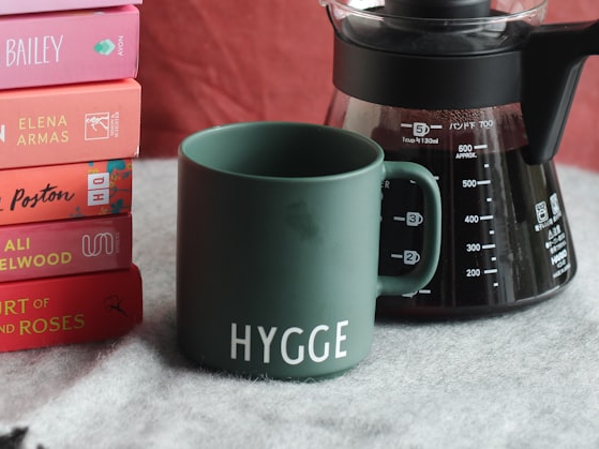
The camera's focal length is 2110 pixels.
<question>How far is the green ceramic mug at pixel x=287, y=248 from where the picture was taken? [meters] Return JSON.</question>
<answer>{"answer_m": 0.811}</answer>
